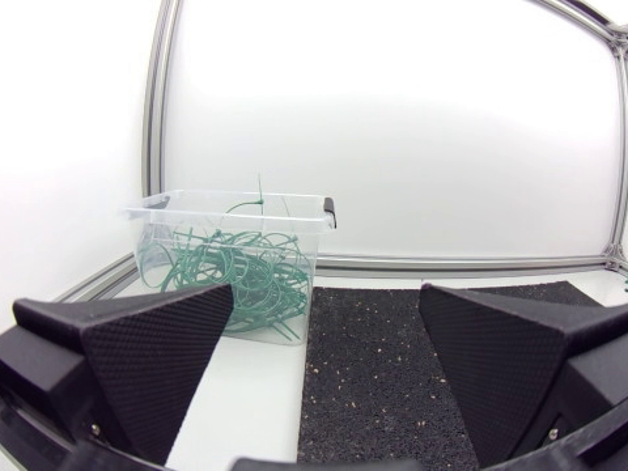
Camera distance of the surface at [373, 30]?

~514 mm.

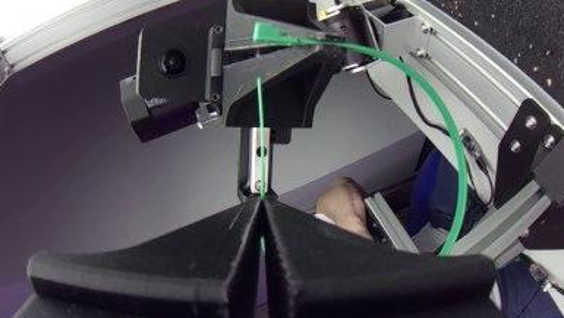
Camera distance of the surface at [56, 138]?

~1472 mm.

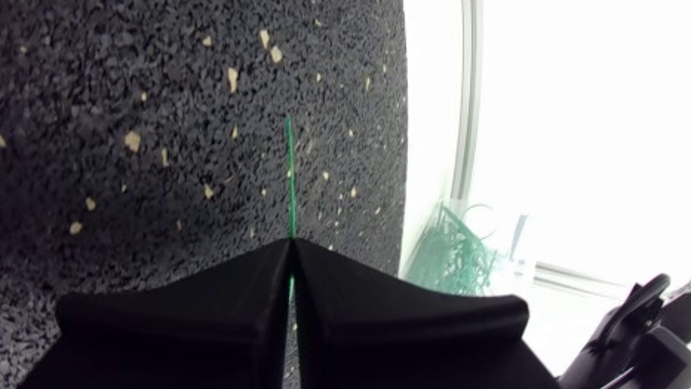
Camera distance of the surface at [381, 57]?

~194 mm.

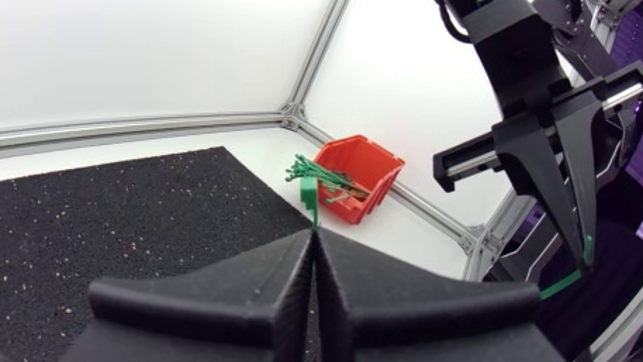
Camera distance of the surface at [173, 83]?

~630 mm.

